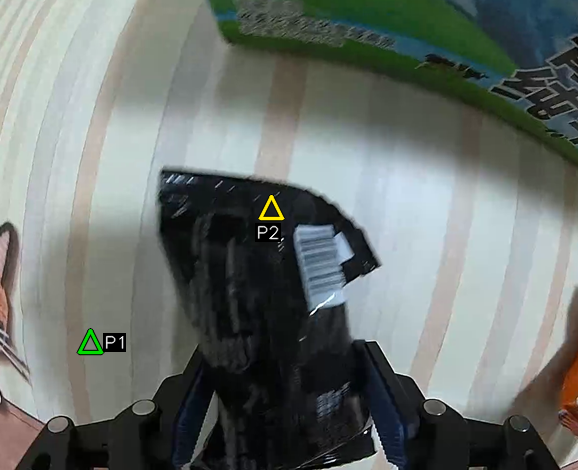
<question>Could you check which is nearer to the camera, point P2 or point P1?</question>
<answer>Point P2 is closer to the camera.</answer>
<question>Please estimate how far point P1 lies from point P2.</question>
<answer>Somewhere around 4.4in.</answer>
